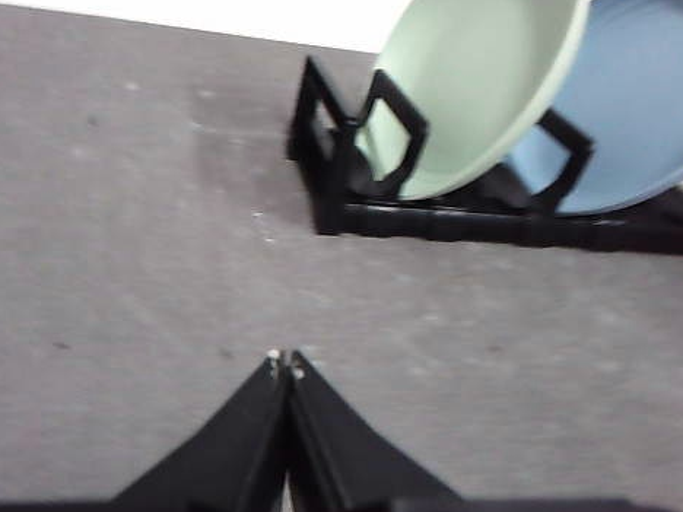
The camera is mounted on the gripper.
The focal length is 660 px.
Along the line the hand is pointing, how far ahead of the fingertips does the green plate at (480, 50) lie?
Something like 36.2 cm.
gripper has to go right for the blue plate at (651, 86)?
yep
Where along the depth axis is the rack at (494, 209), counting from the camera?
I'd estimate 46.0 cm.
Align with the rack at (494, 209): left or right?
Easy: right.
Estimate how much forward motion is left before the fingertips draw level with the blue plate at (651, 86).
The blue plate at (651, 86): 36.0 cm.
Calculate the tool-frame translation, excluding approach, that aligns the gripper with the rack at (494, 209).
You'd move 14.5 cm right and 6.9 cm down.
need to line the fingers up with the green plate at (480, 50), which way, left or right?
That's right.
